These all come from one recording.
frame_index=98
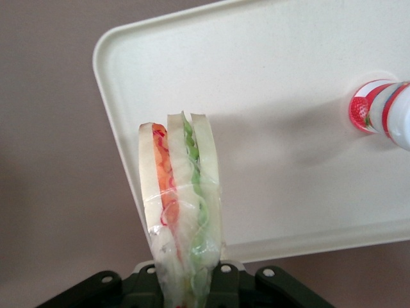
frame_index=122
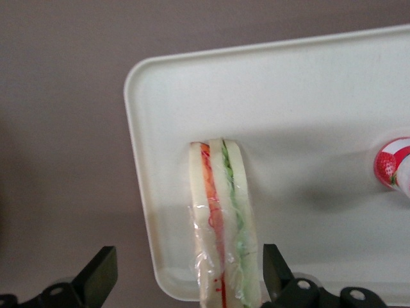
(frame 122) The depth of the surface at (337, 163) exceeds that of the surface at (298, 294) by 13.6cm.
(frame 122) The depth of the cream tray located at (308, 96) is 22.4cm.
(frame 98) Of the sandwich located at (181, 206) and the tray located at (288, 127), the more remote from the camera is the tray.
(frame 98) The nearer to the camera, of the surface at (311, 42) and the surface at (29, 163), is the surface at (311, 42).
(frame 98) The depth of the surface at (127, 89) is 24.8cm.
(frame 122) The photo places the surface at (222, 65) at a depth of 22.8cm.
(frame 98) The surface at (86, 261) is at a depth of 31.6cm.
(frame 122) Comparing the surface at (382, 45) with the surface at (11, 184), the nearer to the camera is the surface at (382, 45).
